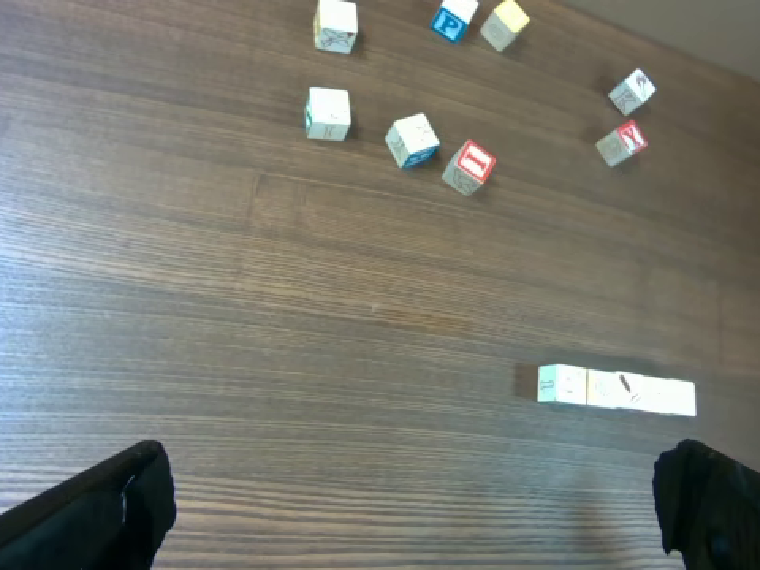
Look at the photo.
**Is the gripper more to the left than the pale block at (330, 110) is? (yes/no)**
no

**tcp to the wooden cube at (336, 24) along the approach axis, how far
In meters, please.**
0.402 meters along the approach axis.

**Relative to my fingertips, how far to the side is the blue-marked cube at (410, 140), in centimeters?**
1.3 centimeters left.

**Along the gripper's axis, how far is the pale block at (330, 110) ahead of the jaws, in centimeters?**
Around 34.9 centimeters forward.

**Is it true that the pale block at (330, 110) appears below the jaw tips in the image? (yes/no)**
No.

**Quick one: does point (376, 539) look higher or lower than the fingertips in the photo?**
Point (376, 539) is lower in the photo.

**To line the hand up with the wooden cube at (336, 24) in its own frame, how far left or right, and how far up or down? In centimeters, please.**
Go 7.4 centimeters left and 8.0 centimeters up.

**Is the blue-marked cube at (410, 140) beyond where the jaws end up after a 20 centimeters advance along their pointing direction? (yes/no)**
yes

